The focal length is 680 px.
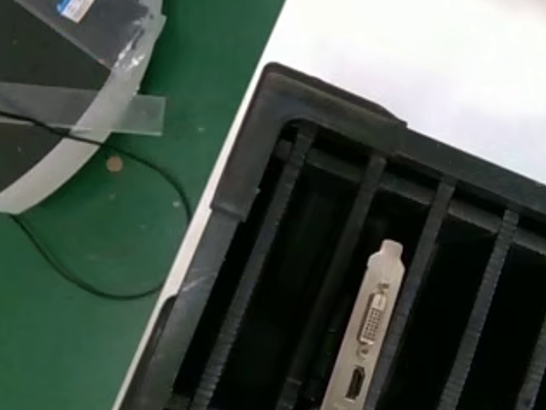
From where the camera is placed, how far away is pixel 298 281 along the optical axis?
43.6 cm

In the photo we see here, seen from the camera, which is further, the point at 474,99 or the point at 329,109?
the point at 474,99

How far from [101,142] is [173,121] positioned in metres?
0.195

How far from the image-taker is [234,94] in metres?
1.209

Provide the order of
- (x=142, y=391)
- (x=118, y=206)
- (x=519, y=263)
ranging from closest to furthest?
(x=142, y=391)
(x=519, y=263)
(x=118, y=206)

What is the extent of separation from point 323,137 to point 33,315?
38.03 inches

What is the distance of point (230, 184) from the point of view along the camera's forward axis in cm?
32.1

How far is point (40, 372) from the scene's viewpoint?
1173 mm

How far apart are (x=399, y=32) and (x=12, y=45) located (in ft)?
2.090

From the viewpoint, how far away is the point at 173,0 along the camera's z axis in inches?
48.03

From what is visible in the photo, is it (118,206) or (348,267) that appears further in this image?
(118,206)

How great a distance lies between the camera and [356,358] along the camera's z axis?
336mm

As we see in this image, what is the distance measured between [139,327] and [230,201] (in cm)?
90.7

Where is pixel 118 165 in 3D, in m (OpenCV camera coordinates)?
(-0.261, -0.069, 1.196)

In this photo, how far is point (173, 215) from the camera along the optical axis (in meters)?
1.192

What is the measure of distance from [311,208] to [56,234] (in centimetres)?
84.3

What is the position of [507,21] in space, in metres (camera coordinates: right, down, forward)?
(0.174, -0.137, 0.483)

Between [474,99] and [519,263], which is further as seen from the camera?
[474,99]

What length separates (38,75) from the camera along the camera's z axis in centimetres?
93.6

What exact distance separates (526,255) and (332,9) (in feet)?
0.755

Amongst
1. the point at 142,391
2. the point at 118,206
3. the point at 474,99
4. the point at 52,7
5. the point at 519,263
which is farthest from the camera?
the point at 118,206

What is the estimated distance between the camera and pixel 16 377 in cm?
117.2

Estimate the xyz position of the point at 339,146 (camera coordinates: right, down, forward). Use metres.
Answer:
(0.034, -0.030, 0.337)
